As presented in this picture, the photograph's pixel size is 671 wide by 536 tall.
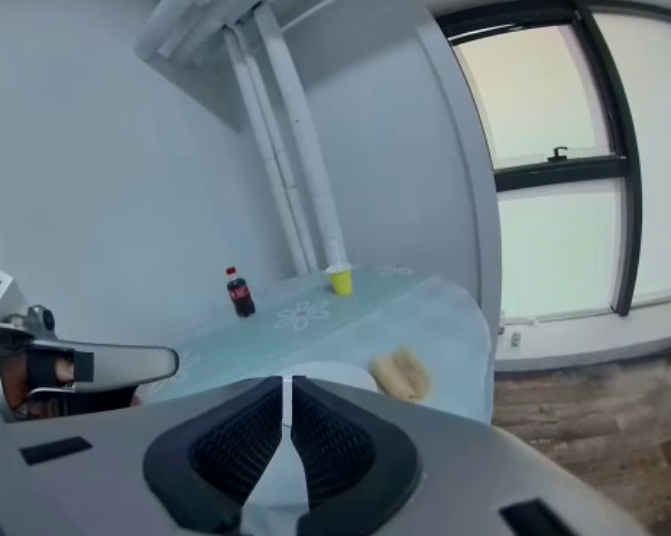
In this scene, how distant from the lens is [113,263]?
49.7 cm

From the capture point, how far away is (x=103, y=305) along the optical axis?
0.455m

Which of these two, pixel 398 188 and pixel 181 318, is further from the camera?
pixel 398 188

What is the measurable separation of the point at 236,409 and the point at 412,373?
0.267m

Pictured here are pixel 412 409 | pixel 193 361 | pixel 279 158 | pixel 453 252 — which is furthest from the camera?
pixel 453 252

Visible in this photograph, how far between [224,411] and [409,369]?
0.903 ft

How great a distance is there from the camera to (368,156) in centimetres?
88.8

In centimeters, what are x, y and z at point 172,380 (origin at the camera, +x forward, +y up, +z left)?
(36.2, -25.5, 34.7)

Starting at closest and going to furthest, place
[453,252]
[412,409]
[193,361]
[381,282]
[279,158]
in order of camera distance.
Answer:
[412,409]
[193,361]
[381,282]
[279,158]
[453,252]

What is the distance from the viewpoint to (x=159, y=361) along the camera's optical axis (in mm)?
117

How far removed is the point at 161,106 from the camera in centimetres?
64.5

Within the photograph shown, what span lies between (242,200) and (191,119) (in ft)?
1.617

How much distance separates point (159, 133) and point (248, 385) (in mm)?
1091

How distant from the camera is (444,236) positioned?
90.2 centimetres

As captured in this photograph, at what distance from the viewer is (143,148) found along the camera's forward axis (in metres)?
0.594

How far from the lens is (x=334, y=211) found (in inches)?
33.44

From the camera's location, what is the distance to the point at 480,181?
770mm

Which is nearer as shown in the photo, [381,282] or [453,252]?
[381,282]

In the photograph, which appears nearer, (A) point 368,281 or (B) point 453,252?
(A) point 368,281

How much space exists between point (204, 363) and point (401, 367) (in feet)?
1.359

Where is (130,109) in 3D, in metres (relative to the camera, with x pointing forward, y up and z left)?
(0.524, 0.673, 0.786)

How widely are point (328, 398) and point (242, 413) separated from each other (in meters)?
0.035

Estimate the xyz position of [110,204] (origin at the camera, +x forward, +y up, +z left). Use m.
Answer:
(0.491, 0.232, 0.757)
